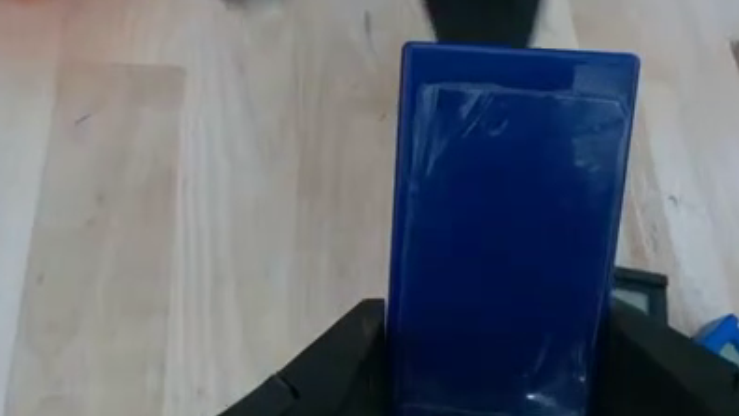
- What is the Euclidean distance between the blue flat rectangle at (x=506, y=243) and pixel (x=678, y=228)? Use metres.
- Just about 0.212 m.
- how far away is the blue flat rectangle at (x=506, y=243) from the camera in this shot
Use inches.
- Close to 3.4 in.
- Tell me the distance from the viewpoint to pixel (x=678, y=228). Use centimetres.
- Around 26.1 cm.
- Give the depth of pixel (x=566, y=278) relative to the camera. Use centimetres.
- That's 8.5 cm.
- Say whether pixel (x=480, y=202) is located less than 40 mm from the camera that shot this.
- no
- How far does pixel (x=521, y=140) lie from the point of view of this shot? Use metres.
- Estimated at 0.083 m.
